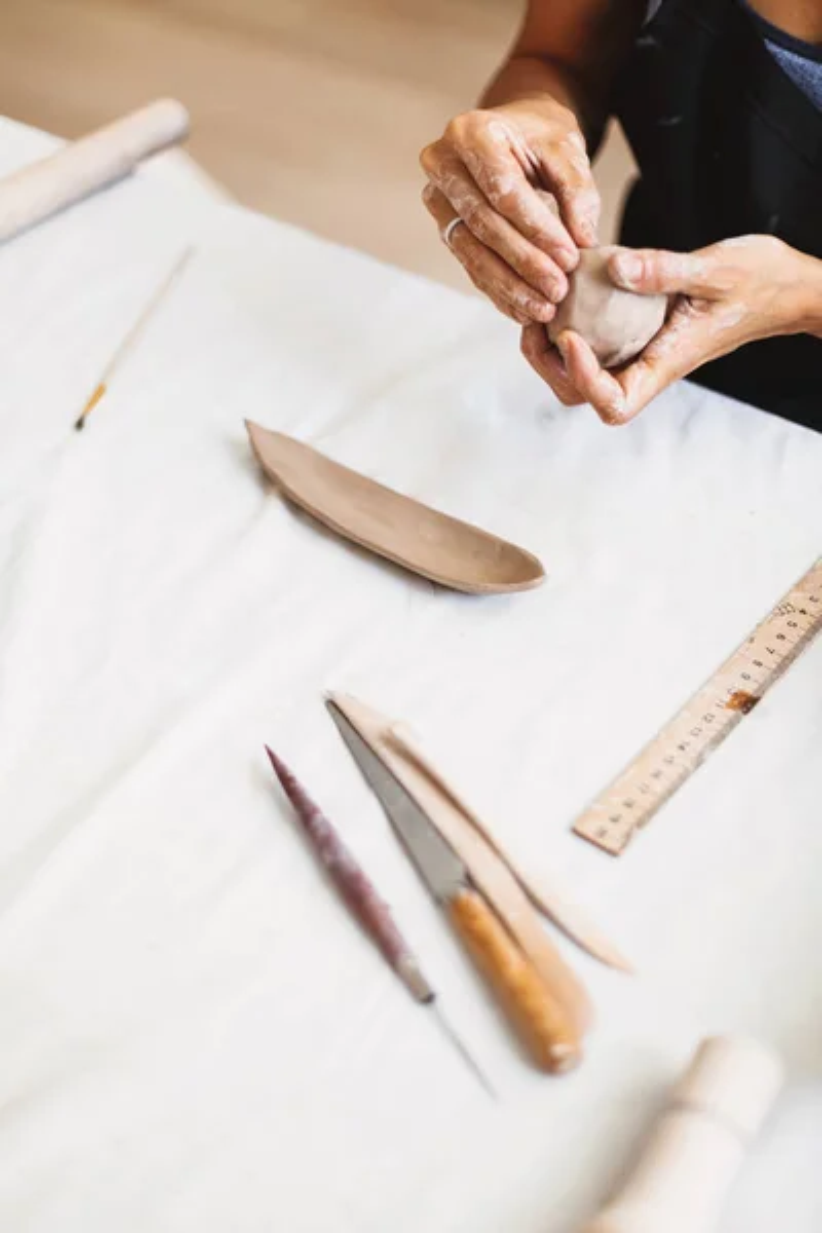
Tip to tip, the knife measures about 0.188m.
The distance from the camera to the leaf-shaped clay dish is 1.012m.
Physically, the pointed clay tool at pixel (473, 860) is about 0.181m in length.
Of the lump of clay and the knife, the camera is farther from the lump of clay.
